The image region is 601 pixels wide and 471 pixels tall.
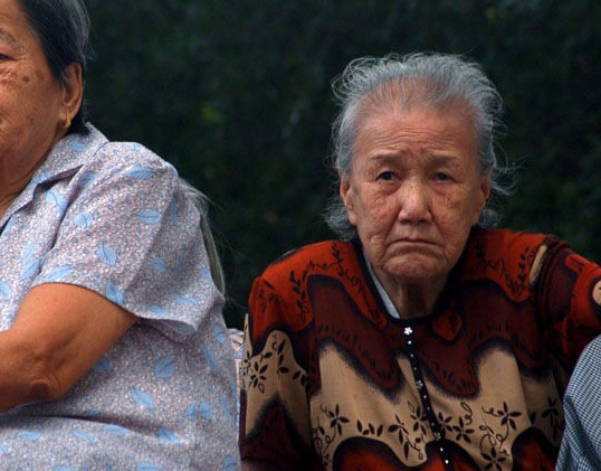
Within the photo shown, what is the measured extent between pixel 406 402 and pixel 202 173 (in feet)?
22.5

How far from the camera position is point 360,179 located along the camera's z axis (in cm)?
674

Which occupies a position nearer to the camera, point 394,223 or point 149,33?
point 394,223

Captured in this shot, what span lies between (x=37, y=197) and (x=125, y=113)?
7.33 metres

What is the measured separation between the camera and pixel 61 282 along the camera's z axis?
560 cm

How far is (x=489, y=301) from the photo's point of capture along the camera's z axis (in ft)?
21.6

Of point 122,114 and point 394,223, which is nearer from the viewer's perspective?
point 394,223

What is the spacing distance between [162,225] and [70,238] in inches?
10.4

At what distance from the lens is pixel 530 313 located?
6466mm

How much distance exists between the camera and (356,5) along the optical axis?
42.1ft

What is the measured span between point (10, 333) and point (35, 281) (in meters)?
0.39

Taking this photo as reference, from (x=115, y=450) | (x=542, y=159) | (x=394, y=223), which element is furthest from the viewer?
(x=542, y=159)

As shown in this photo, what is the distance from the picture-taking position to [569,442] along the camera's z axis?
5.92 meters

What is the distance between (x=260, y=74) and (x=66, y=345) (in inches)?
308

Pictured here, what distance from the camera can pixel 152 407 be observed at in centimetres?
573

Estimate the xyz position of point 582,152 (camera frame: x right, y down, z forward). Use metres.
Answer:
(1.25, -0.37, 12.67)

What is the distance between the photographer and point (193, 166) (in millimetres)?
13380

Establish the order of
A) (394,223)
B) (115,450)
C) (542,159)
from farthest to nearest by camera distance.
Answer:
(542,159), (394,223), (115,450)

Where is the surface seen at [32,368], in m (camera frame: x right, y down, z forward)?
(-0.51, 0.25, 5.40)

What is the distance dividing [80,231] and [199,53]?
25.1 feet

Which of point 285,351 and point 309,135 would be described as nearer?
point 285,351

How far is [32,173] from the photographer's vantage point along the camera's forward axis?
251 inches

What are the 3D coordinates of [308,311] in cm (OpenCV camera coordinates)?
(2, 18, 678)
